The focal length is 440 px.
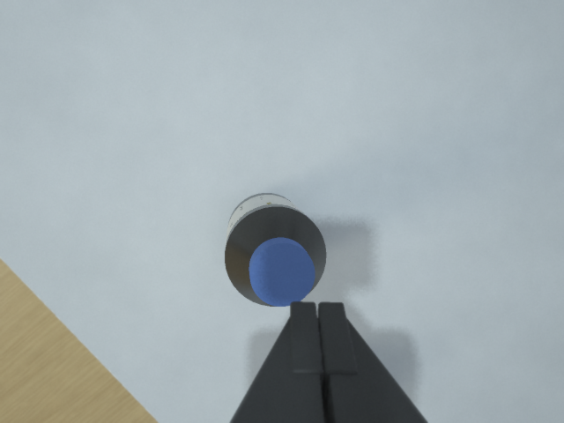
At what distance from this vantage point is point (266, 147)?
30.7cm

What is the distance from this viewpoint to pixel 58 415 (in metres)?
1.053

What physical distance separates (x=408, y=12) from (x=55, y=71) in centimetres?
23.8

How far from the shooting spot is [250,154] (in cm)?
30.7

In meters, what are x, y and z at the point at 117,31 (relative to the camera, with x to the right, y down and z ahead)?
(-0.106, -0.117, 0.288)

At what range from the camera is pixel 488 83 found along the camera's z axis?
1.040 feet

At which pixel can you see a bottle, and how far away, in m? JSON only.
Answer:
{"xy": [273, 250], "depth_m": 0.201}

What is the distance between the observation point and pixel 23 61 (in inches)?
11.20

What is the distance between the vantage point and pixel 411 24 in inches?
12.04

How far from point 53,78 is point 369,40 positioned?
0.211 metres

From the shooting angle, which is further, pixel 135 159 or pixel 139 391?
pixel 139 391

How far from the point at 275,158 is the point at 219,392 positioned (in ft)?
0.578

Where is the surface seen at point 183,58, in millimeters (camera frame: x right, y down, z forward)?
(-65, -101, 294)

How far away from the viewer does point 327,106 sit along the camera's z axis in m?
0.308

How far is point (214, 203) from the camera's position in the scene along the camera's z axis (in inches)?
12.15

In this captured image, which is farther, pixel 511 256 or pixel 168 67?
pixel 511 256

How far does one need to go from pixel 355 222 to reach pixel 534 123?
0.150m
